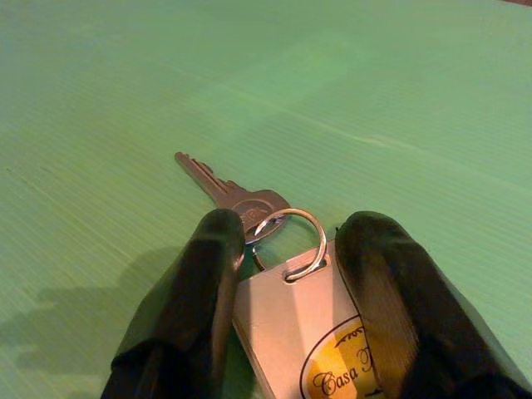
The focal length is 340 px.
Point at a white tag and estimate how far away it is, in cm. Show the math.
Pixel: (300, 328)
Opposite edges: (248, 357), (359, 318)
Span in the image = √((359 − 248)² + (357 − 318)²) = 118 px
True span ≈ 3.2 cm
Distance = focal length × true span ÷ span in the image = 340 × 3.2 ÷ 118 = 9.2 cm
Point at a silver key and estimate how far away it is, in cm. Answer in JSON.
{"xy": [253, 205], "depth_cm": 12.6}
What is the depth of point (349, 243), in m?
0.100
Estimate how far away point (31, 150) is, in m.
0.157
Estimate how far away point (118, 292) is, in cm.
11.0
